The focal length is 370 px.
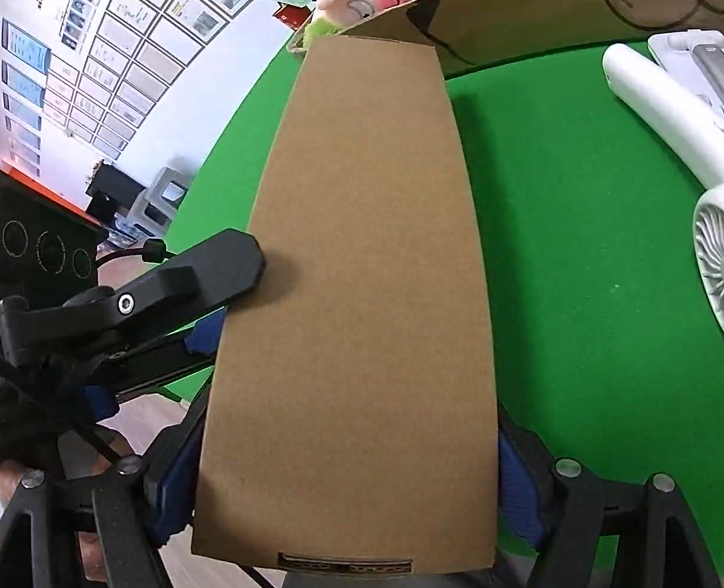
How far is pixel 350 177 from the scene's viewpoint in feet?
0.430

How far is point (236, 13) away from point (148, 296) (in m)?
1.586

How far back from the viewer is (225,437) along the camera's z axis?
0.086 meters

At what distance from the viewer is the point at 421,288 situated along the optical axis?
0.111 meters

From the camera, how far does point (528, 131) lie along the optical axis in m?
0.163

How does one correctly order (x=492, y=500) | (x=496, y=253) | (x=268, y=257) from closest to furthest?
(x=492, y=500) < (x=268, y=257) < (x=496, y=253)

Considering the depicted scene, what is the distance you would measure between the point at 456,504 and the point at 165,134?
2.599 meters

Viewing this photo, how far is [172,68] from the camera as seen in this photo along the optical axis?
143.2 cm

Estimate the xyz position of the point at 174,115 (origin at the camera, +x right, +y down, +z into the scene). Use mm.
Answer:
(-1129, -1087, 1804)

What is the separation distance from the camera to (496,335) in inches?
5.36

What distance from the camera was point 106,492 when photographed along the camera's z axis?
0.057 m

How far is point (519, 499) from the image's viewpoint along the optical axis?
7.4 centimetres

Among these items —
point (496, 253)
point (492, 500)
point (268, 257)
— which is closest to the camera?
point (492, 500)

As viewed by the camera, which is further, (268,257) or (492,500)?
(268,257)

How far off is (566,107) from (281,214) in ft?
0.515

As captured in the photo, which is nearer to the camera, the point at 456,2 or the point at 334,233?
the point at 334,233

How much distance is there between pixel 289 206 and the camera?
12.3cm

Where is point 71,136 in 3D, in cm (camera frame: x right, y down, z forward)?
(-248.7, -136.3, 217.7)

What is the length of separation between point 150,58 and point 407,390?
2.110 meters

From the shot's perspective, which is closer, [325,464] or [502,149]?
[325,464]

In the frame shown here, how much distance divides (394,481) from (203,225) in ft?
1.260

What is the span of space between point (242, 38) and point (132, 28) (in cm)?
65.3

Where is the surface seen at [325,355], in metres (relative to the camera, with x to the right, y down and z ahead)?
(-0.010, 0.017, 0.100)
